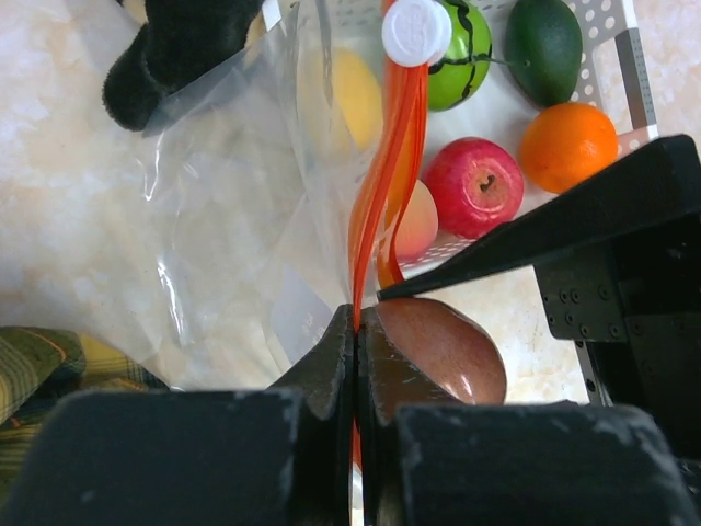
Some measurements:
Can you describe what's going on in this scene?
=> Dark gripper jaws are at the edge strip of a clear plastic bag, with another black mechanical arm reaching in from the right. Behind the bag is a white basket holding several fruits, and a smooth brown item lies just outside it. A plaid cloth and a fuzzy black object are on the left, all on a pale mottled surface.
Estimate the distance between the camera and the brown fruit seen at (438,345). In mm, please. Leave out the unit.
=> 159
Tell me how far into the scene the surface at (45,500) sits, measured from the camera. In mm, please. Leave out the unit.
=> 29
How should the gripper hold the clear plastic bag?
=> Pinch it gently by its thicker edge strip and move slowly so the thin plastic doesn't tear or snag.
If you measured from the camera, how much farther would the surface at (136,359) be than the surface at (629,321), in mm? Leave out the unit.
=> 166
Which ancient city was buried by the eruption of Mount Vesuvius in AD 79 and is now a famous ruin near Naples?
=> Pompeii was buried by the eruption of Mount Vesuvius in AD 79.
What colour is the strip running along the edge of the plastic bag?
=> Bright orange-red
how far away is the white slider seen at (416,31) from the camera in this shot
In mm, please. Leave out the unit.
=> 107
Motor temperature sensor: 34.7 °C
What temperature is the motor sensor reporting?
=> The motor sensor is reporting 34.7 °C.
